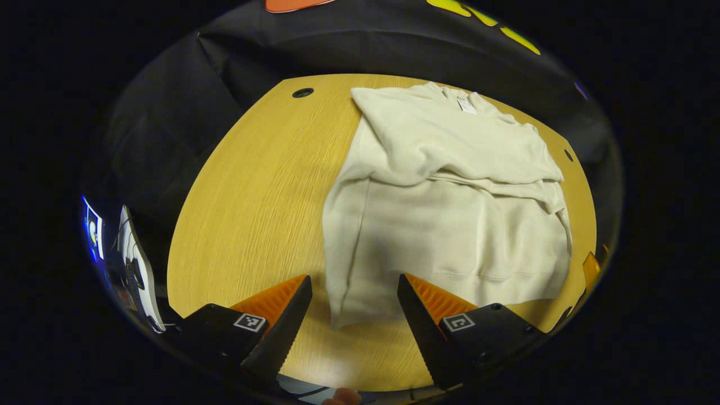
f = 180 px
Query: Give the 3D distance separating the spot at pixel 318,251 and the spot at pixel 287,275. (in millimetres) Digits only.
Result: 52
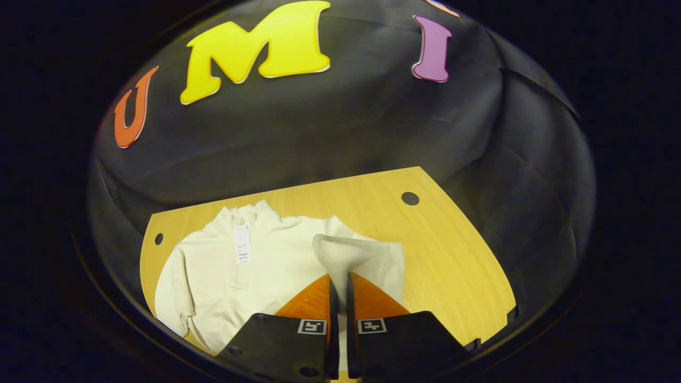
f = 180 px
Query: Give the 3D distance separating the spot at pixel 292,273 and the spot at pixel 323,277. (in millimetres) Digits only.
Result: 202
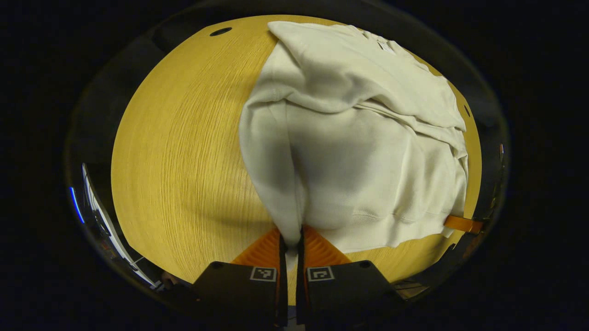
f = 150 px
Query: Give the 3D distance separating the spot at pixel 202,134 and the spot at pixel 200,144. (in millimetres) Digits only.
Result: 13
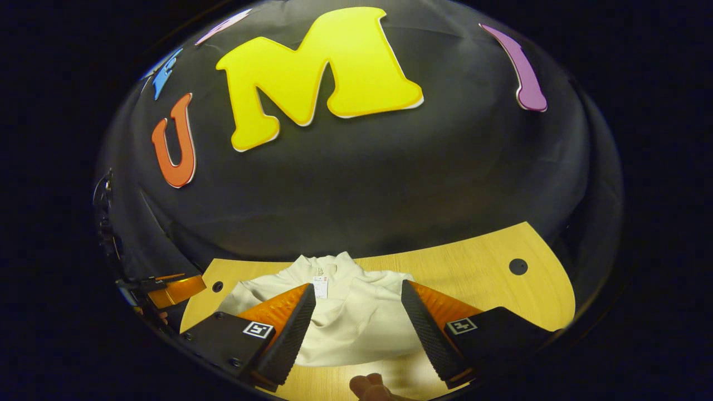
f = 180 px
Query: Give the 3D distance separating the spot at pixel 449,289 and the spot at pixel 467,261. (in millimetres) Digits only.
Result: 97
